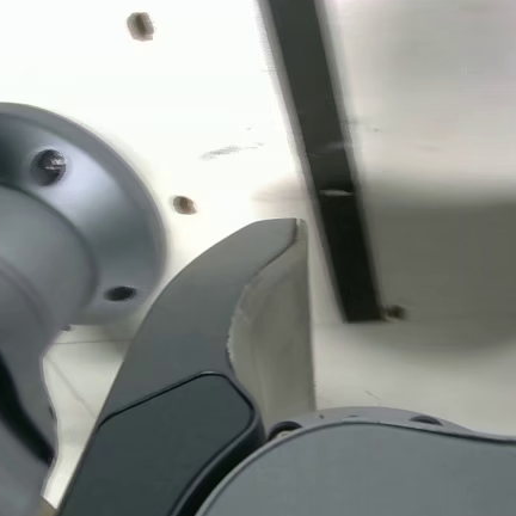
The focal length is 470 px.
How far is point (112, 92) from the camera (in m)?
0.166
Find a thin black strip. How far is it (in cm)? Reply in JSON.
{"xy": [294, 28], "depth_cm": 14.6}
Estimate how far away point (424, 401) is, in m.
0.247
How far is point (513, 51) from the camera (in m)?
0.142
